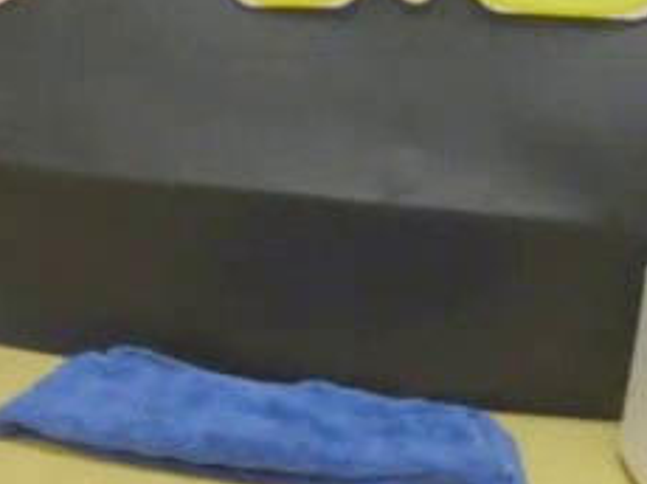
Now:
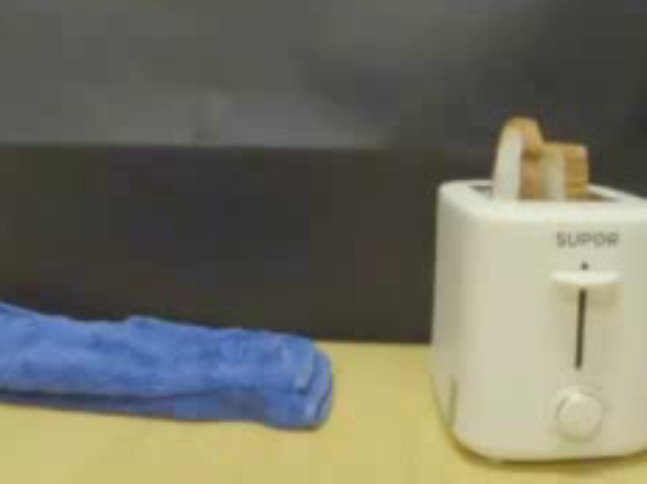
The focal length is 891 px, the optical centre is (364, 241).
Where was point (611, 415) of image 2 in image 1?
out of view
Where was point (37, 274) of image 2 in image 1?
[190, 321]
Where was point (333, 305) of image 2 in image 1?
[512, 375]
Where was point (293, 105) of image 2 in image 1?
[491, 165]
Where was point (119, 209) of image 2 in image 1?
[289, 260]
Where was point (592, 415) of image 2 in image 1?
out of view
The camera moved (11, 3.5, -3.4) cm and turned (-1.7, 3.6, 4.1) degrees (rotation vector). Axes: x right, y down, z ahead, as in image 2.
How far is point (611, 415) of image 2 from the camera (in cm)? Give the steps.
Same point in image 1: out of view, so can't triangulate
Depth by eye ≈ 49.5 cm
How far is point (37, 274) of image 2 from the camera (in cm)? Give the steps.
Same point in image 1: (190, 321)
Lens distortion: too large to triangulate
Depth by eye ≈ 79.8 cm
